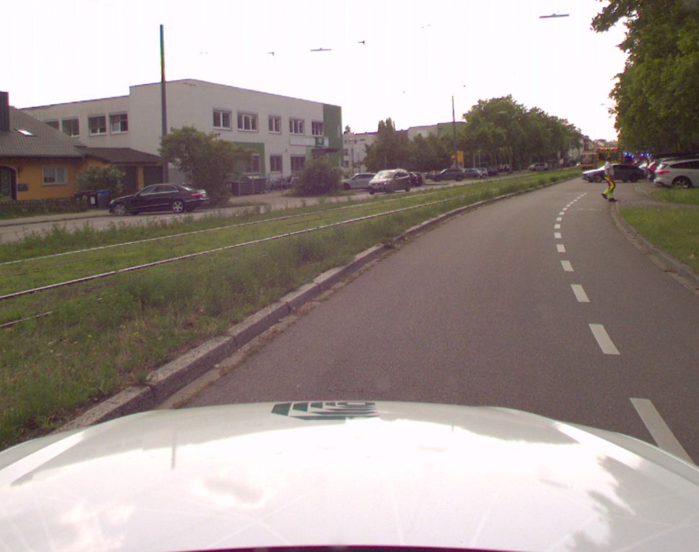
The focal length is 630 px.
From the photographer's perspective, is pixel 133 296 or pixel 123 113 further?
pixel 123 113

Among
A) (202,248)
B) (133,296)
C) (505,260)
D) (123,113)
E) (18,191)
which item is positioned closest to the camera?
(133,296)

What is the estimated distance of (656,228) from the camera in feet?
41.8

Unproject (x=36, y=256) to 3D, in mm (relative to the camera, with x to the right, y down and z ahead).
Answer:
(-6439, -402, 12767)

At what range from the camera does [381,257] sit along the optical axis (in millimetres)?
10608

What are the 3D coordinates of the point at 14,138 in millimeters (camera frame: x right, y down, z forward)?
(-21815, -8660, 38947)

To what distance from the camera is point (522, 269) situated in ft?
30.7

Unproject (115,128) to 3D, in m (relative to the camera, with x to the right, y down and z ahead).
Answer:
(-20.50, -12.61, 52.68)

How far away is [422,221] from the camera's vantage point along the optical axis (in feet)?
52.8

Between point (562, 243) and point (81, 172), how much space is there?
102ft

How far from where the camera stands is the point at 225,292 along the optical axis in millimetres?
6728

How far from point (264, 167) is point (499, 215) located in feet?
139

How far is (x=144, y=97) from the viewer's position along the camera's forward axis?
163ft

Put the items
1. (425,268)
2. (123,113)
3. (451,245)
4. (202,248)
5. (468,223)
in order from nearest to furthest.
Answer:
(425,268) < (451,245) < (202,248) < (468,223) < (123,113)

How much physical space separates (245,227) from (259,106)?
41.8 meters

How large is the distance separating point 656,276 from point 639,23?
11.3 m

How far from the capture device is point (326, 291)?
7.82m

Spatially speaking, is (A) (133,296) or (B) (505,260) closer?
(A) (133,296)

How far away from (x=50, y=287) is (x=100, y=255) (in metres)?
3.60

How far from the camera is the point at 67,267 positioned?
10854 millimetres

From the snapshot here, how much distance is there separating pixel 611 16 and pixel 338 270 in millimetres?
12570

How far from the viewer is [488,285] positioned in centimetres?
822

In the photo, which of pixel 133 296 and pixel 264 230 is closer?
pixel 133 296
